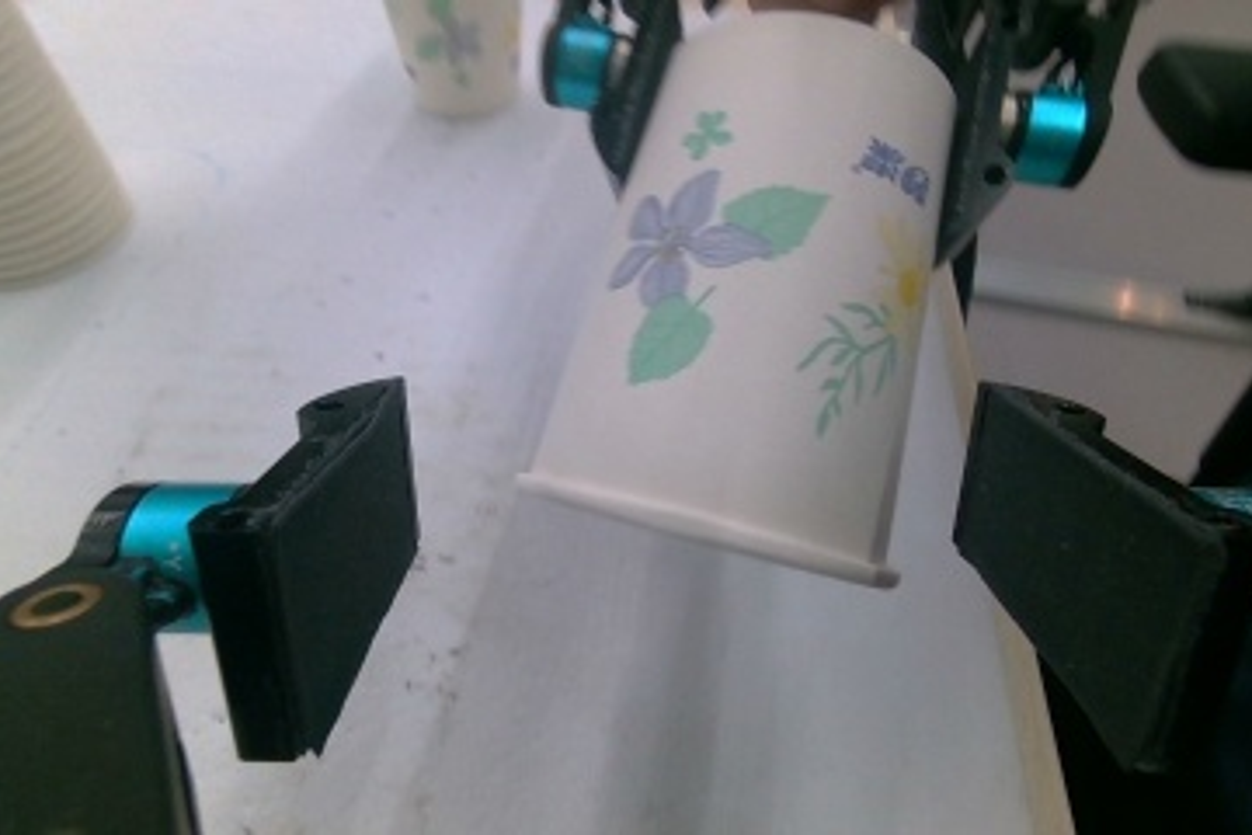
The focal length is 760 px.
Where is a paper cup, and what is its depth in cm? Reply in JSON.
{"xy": [725, 436], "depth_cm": 10.6}
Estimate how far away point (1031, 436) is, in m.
0.092
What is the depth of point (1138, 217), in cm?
133.0
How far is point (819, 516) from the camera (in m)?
0.104
